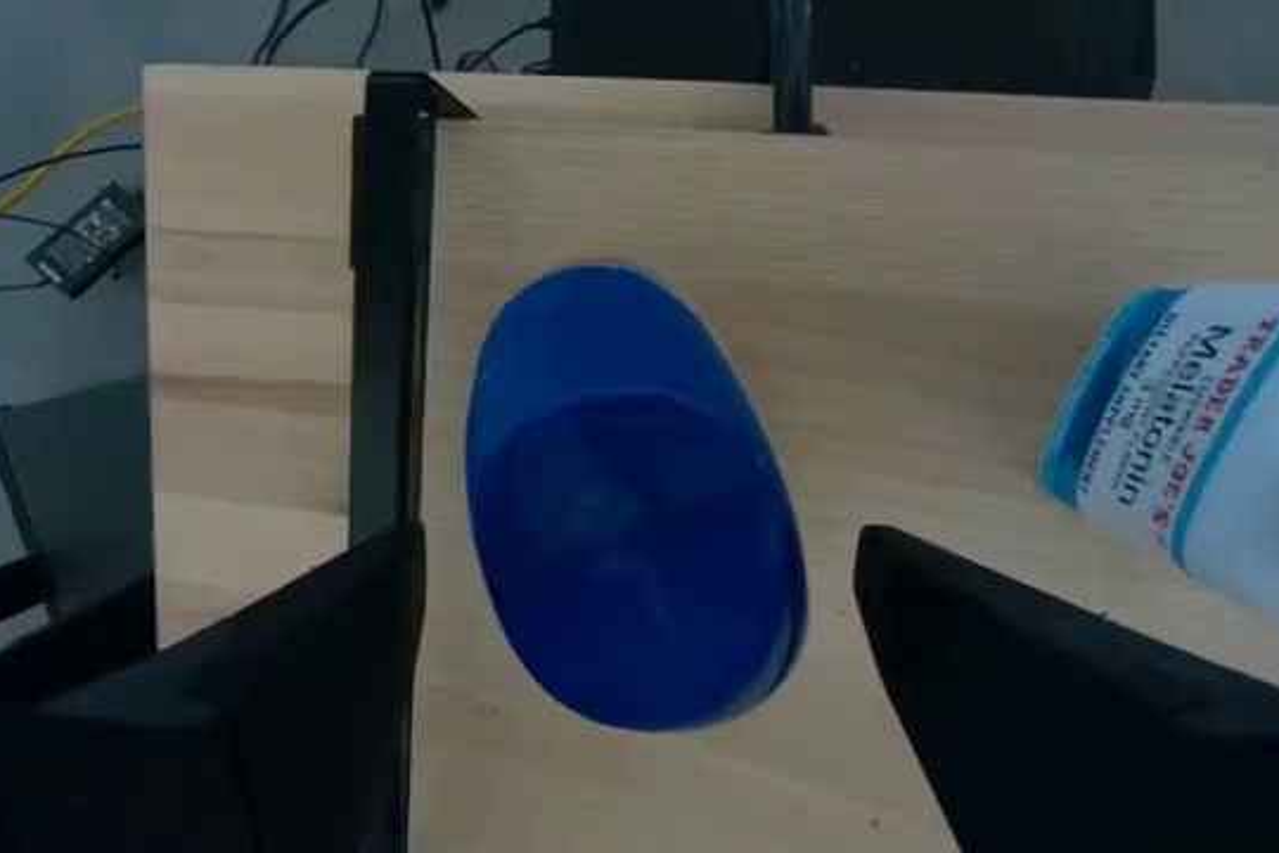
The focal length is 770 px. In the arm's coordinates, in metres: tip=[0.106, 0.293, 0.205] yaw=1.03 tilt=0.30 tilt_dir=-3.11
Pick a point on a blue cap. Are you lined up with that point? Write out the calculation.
Blue cap: pixel (628, 522)
Spot straight below the gripper: (656, 567)
Offset right in the image ≈ -0.002 m
Offset up in the image ≈ 0.009 m
Image right, in the arm's axes = (cos(yaw), sin(yaw)) = (cos(1.03), sin(1.03)) = (0.515, 0.857)
Image up, in the arm's axes = (-sin(yaw), cos(yaw)) = (-0.857, 0.515)
Move = offset right · image right + offset up · image up = -0.002 · (0.515, 0.857) + 0.009 · (-0.857, 0.515) = (-0.009, 0.003) m
New position = tip + move = (0.106, 0.293) + (-0.009, 0.003) = (0.097, 0.296) m
Length of the move = √((-0.009)² + 0.003²) = 0.009 m
Lined up (within 0.02 m)? 0.009 < 0.02, so yes
